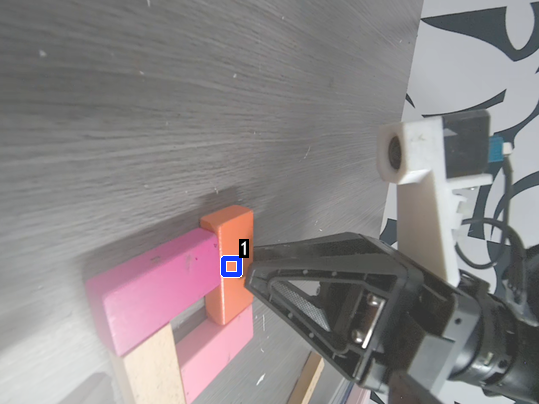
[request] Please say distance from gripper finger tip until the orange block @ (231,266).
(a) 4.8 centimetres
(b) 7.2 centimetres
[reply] (b) 7.2 centimetres
